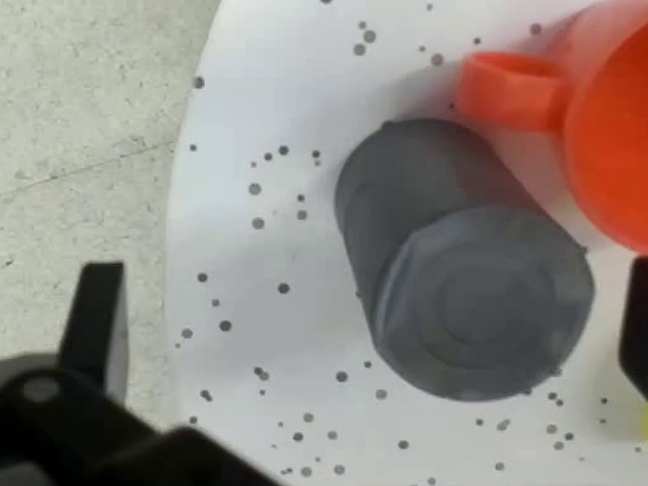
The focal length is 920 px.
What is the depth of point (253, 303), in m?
0.247
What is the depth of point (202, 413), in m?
0.259
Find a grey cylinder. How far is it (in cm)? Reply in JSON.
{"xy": [472, 278], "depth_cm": 16.7}
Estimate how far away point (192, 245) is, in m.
0.241
